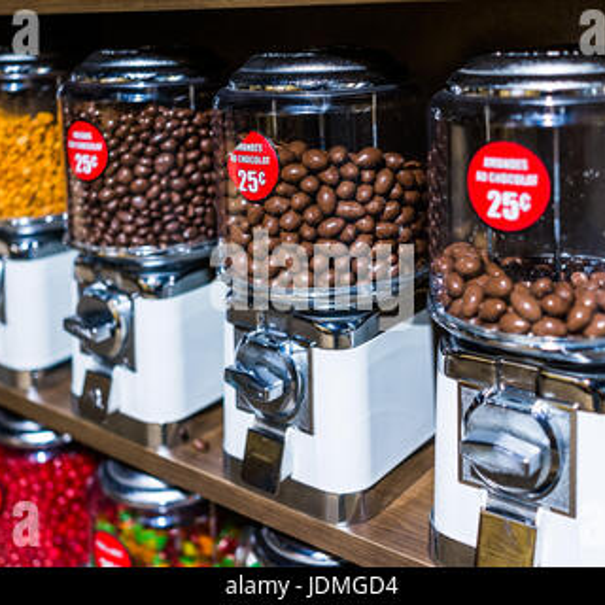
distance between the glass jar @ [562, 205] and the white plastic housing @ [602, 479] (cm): 20
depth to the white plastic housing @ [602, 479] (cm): 104
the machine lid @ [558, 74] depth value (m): 1.01
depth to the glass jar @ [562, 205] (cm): 104
